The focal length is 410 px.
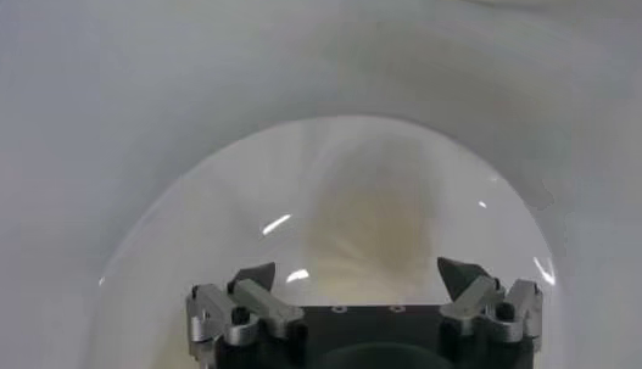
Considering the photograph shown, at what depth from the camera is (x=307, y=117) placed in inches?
10.54

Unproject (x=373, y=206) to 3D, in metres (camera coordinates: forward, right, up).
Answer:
(0.271, 0.035, -0.015)

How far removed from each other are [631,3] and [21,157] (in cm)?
45.2

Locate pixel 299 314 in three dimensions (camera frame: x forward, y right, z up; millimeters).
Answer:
(158, -8, -50)

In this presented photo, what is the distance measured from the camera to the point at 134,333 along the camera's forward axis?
24.5cm

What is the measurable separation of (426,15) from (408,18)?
0.048 ft

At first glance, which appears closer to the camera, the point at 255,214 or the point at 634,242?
the point at 255,214

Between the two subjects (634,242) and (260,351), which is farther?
(634,242)

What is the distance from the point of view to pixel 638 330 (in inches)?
12.85

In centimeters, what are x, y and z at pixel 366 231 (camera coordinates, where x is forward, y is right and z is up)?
(27.2, 3.1, -3.2)

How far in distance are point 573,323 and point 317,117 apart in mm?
260

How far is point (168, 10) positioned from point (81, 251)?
0.154 meters

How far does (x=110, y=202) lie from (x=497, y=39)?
11.32 inches

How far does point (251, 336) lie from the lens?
14.8cm

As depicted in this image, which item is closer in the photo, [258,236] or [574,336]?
[258,236]

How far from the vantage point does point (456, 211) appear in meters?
0.277

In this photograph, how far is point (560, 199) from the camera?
30.7 cm

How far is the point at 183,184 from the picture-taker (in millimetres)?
238

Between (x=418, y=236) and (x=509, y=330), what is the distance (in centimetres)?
13.7

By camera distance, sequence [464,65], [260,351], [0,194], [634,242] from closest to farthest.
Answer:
[260,351]
[0,194]
[464,65]
[634,242]

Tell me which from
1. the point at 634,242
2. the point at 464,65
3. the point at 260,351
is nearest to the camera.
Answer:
the point at 260,351

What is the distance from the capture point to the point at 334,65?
0.886ft

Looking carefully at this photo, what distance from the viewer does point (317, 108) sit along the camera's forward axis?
0.269 meters
